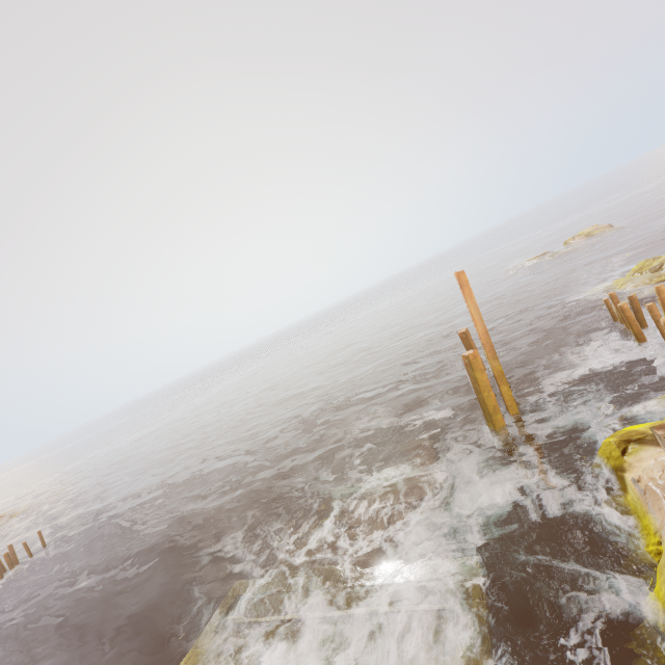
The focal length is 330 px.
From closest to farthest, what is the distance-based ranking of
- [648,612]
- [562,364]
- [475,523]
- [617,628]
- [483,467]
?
1. [648,612]
2. [617,628]
3. [475,523]
4. [483,467]
5. [562,364]

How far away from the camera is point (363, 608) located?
23.4 feet

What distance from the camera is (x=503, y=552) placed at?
304 inches

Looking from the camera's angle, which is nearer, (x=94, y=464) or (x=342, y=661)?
(x=342, y=661)

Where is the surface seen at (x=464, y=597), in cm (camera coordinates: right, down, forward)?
(250, 502, 629)

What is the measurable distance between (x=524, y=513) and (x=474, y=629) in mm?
3692

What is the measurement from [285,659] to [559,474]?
317 inches

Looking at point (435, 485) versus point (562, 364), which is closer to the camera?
point (435, 485)

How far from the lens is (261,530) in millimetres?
13219

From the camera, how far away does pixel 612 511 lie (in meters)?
6.77

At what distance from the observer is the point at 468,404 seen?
1527 centimetres

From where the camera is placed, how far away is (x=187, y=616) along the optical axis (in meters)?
10.5

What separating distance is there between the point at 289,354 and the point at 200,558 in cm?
6685

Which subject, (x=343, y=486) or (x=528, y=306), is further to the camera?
(x=528, y=306)

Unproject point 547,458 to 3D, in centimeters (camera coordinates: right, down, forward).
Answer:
(637, 375, 987)

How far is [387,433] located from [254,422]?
59.7 feet

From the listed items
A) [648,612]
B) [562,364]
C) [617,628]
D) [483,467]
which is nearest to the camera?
[648,612]

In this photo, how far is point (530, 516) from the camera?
27.1ft

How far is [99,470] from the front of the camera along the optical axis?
45969 millimetres

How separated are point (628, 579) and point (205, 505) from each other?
58.9 ft

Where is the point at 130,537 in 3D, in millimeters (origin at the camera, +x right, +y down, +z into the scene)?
(-11273, 11447, 18547)

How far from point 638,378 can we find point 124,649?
62.3 ft

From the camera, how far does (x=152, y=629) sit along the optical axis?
10680 millimetres
